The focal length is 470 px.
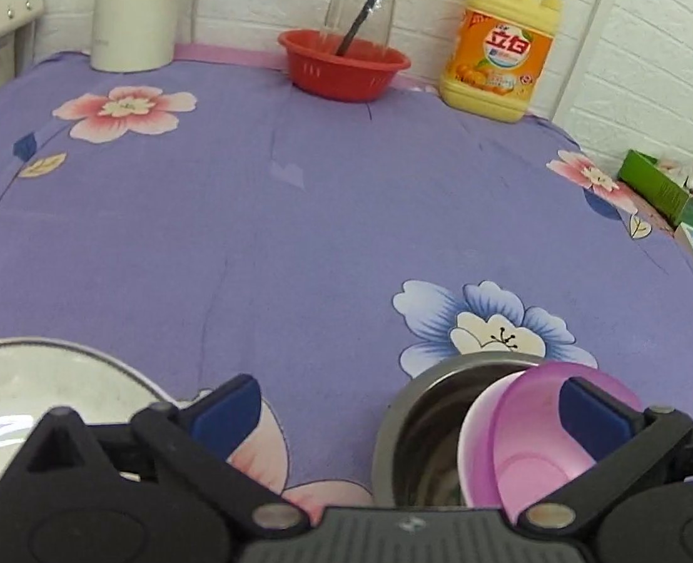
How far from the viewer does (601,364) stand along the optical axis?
278 millimetres

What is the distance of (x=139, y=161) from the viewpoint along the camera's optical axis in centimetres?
35.9

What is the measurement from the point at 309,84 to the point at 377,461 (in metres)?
0.505

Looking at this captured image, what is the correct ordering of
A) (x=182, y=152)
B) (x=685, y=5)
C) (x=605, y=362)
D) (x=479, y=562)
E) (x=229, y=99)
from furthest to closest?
(x=685, y=5) > (x=229, y=99) > (x=182, y=152) > (x=605, y=362) > (x=479, y=562)

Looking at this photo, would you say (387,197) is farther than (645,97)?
No

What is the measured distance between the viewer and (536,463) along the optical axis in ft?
0.635

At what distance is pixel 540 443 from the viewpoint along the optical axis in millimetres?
195

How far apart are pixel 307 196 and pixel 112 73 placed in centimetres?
39.2

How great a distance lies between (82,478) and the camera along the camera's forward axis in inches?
2.50

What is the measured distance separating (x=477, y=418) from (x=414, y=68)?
67.3 centimetres

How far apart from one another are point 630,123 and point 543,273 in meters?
0.680

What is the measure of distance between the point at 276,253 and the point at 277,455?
144 mm

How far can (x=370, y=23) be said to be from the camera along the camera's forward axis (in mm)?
538

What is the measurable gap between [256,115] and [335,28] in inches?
6.95

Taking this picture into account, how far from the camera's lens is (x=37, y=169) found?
323 mm

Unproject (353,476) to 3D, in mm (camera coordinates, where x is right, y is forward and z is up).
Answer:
(1, 195, -87)

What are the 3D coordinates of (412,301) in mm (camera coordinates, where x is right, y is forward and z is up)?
(42, 295, -13)

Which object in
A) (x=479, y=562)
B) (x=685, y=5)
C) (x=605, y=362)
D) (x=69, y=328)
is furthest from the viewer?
(x=685, y=5)

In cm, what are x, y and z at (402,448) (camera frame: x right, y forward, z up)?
(2.0, 17.3, -6.5)

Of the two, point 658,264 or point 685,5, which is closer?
point 658,264

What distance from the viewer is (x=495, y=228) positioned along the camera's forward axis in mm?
389

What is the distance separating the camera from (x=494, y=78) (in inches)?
24.03

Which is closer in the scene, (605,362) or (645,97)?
(605,362)
